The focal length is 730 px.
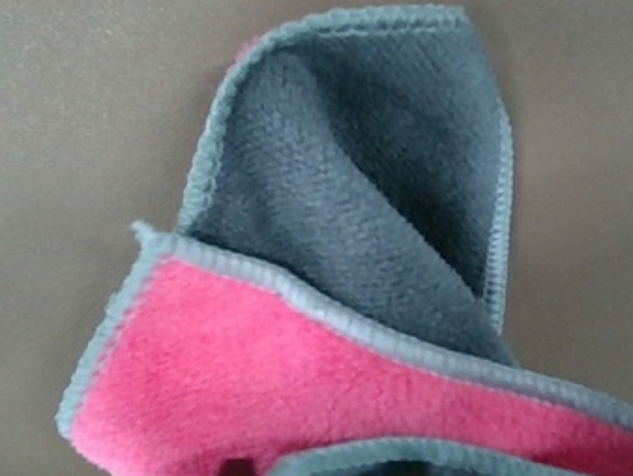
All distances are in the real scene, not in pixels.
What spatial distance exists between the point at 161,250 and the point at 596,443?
0.10m

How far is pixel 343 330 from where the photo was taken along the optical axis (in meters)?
0.15

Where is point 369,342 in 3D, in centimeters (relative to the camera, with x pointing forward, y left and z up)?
(14.7, -1.1, -2.1)

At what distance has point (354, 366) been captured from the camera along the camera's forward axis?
14.8cm

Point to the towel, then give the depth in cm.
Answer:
(338,332), 14.8 cm

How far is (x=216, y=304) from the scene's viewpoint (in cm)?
15.3

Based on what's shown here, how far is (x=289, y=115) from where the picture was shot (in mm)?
156

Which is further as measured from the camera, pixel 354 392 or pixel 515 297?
pixel 515 297

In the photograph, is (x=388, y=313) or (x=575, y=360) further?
(x=575, y=360)

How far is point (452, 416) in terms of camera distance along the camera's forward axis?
14.5 cm

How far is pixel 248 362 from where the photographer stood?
152 millimetres

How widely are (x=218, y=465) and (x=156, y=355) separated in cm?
2.7

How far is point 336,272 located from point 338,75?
4.5cm

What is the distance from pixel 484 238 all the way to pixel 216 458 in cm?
8.2

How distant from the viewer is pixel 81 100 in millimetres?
178

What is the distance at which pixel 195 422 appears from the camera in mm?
155

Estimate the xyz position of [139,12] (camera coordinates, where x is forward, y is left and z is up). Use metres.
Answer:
(0.172, 0.041, 0.052)
